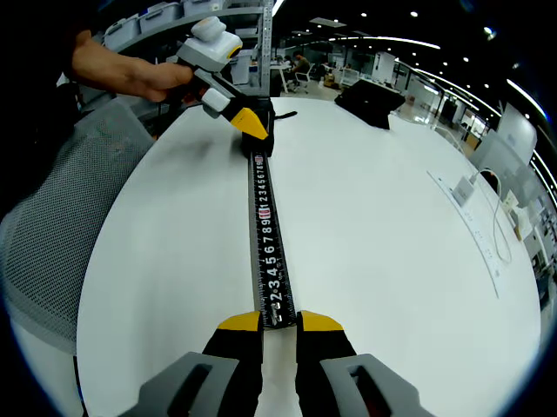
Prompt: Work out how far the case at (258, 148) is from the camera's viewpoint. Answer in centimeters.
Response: 24.3 cm

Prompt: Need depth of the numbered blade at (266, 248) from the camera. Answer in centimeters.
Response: 14.9 cm

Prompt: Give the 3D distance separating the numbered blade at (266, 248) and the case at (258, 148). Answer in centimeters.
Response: 15.7 cm

